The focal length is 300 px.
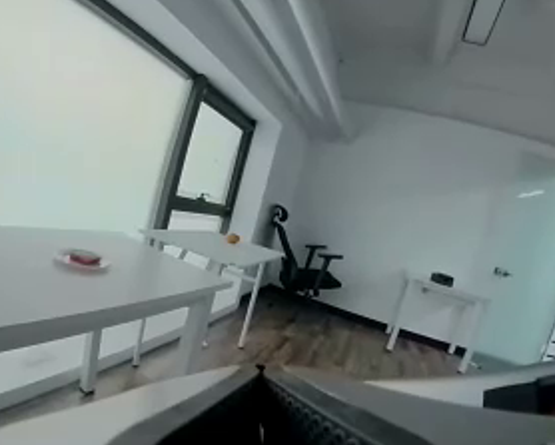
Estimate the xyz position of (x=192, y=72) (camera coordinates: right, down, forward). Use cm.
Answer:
(-53.1, -95.6, 175.1)

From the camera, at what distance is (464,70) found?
2.927 m

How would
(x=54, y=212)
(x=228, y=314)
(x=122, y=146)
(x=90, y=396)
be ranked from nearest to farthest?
1. (x=90, y=396)
2. (x=54, y=212)
3. (x=122, y=146)
4. (x=228, y=314)

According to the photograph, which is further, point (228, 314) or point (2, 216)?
point (228, 314)

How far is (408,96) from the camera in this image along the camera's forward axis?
10.256ft

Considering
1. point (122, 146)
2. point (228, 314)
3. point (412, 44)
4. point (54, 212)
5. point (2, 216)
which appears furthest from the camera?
point (412, 44)

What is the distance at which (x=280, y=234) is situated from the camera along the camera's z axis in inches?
113.25

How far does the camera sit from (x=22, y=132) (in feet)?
3.188

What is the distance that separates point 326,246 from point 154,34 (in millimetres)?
2581

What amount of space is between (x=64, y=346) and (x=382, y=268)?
2.855 metres

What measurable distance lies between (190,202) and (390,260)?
2.125 meters

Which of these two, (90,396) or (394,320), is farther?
(394,320)

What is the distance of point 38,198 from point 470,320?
3.581m

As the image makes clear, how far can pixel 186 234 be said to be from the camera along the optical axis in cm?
168.6

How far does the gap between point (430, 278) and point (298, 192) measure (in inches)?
64.71

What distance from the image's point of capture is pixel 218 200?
8.227 ft

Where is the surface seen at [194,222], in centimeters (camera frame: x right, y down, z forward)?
(-63.8, 0.1, 226.8)

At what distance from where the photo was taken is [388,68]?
125.59 inches

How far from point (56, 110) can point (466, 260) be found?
3509 millimetres

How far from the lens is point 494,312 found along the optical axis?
2.741 m

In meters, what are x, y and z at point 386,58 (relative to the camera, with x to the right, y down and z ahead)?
(1.293, -1.911, 3.196)

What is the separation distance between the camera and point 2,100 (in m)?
0.854

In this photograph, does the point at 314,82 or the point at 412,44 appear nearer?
the point at 314,82
